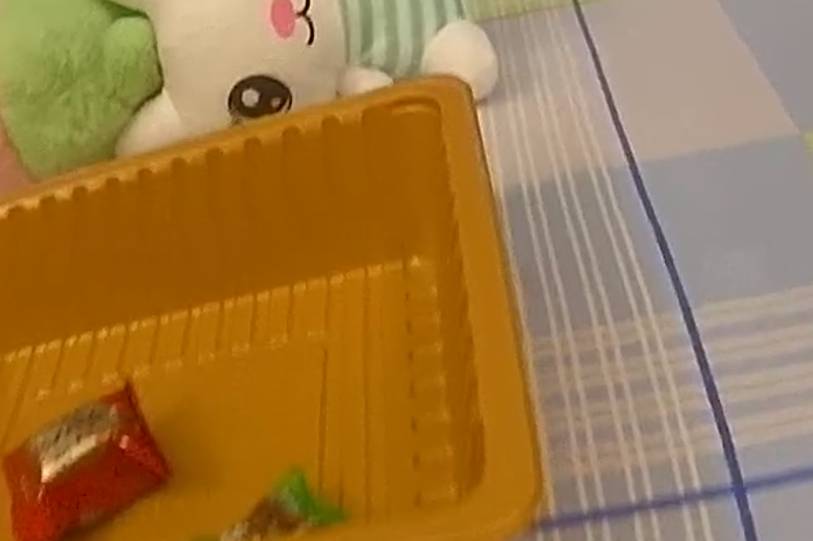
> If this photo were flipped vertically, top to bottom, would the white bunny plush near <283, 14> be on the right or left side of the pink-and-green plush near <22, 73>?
Right
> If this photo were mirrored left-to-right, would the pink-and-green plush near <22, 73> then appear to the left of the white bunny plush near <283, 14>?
No
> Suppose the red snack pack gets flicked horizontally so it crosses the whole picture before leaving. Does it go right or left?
Right
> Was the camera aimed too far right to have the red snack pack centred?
Yes
